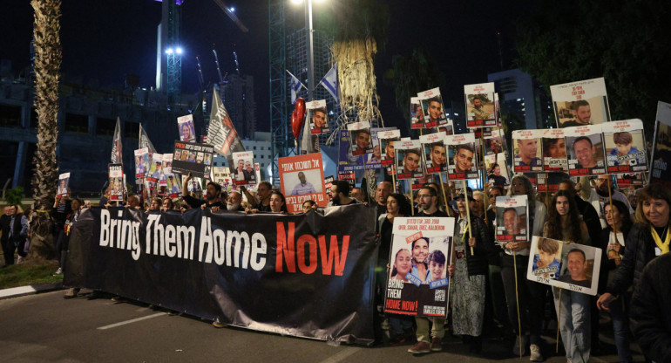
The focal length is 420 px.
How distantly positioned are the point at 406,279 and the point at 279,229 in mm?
1892

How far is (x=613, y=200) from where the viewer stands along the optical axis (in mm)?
5457

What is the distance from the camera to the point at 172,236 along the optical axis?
6.81 m

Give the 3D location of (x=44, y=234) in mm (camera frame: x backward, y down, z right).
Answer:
(-11609, 1466, -8081)

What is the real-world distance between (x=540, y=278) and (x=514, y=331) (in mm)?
1110

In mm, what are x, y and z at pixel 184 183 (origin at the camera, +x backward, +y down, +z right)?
(-7660, 40, -2774)

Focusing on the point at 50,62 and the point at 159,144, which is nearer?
the point at 50,62

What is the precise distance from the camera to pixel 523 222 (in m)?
4.45

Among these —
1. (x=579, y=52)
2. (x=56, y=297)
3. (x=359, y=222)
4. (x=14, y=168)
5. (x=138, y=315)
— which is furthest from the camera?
(x=14, y=168)

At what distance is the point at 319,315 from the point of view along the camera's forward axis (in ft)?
16.7

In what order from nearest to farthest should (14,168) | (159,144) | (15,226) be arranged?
(15,226)
(14,168)
(159,144)

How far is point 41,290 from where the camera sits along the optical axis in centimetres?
916

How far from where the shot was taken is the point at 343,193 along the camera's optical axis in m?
6.61

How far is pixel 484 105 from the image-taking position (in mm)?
6078

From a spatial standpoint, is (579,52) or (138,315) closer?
(138,315)

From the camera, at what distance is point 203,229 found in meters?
6.39

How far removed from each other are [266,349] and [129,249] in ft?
13.2

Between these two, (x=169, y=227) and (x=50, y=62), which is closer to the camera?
(x=169, y=227)

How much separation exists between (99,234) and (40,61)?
813 centimetres

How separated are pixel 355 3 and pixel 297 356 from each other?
14.3 m

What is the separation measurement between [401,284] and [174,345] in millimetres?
2920

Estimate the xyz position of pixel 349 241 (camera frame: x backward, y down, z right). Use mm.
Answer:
(-5027, 719, 163)

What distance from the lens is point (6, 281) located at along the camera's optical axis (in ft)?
32.9
